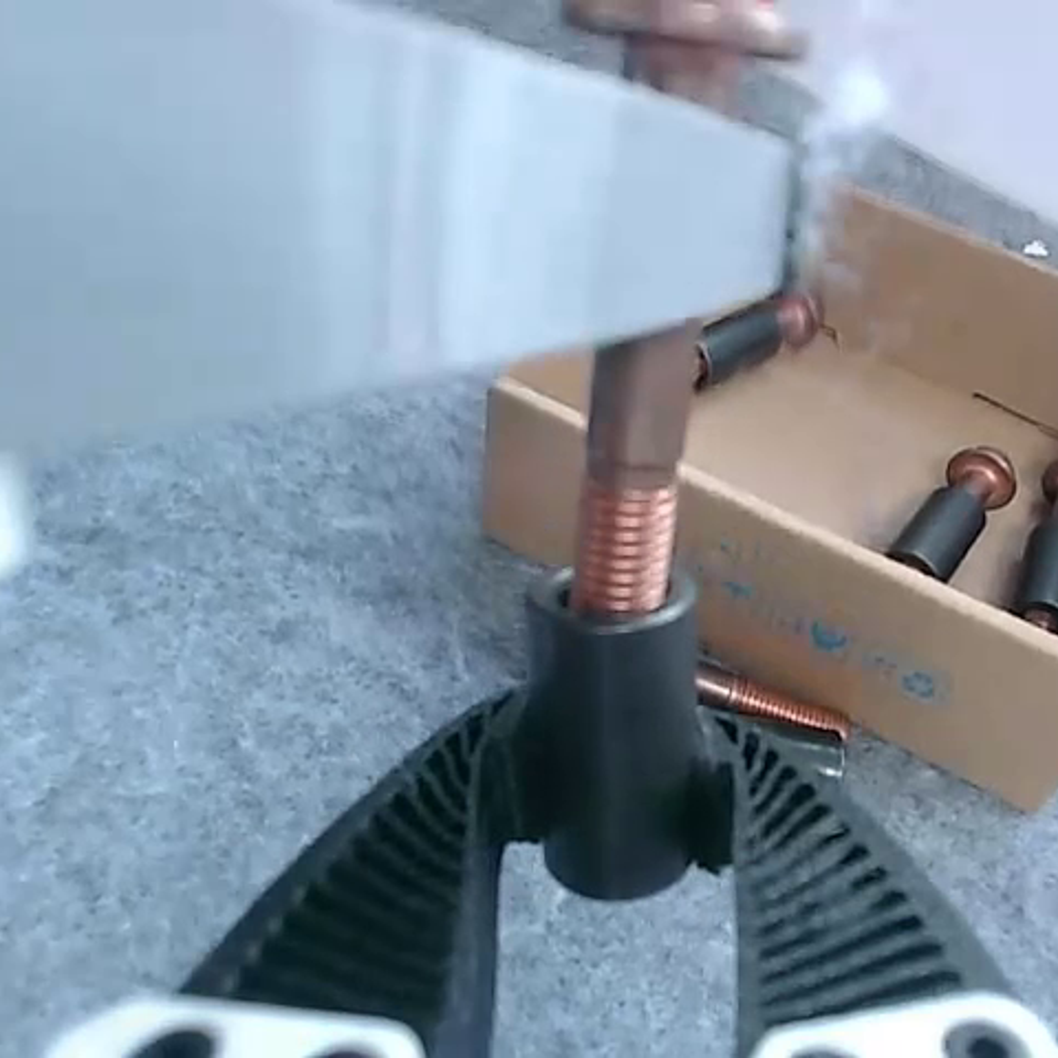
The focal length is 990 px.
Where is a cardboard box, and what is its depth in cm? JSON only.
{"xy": [966, 342], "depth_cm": 32.5}
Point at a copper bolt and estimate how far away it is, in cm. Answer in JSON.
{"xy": [981, 468], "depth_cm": 28.8}
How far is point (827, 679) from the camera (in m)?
0.233
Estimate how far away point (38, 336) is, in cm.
4.1
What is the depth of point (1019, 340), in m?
0.317
